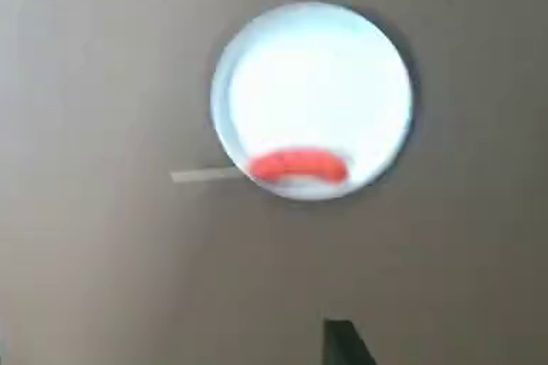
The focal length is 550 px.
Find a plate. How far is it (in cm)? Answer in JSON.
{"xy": [311, 81], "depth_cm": 53.2}
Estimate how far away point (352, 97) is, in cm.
53.0
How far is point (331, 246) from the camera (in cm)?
57.3
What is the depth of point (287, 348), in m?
0.605
